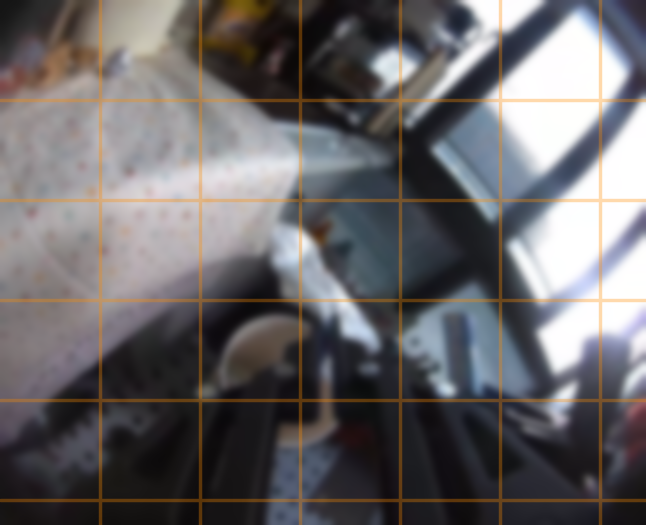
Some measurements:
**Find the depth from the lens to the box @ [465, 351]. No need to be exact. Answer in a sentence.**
The depth at the box @ [465, 351] is 16 cm.

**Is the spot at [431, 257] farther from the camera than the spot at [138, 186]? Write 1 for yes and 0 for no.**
1

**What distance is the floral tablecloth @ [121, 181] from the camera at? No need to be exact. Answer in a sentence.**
The floral tablecloth @ [121, 181] appears at a camera distance of 13 cm.

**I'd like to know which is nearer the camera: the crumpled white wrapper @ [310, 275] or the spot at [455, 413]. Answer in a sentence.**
For the crumpled white wrapper @ [310, 275] versus the spot at [455, 413], closer to the camera is the spot at [455, 413].

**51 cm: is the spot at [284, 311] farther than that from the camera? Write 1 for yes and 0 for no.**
1

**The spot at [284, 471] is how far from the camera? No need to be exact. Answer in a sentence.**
The distance from the camera to the spot at [284, 471] is 78 cm.

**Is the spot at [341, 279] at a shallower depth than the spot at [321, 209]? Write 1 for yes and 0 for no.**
0

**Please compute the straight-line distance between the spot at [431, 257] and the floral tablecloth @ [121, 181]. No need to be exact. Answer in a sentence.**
The spot at [431, 257] and the floral tablecloth @ [121, 181] sit about 88 cm from each other.

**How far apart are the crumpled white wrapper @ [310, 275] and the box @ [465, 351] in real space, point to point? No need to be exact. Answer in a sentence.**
Between the crumpled white wrapper @ [310, 275] and the box @ [465, 351], the distance is 14 cm.

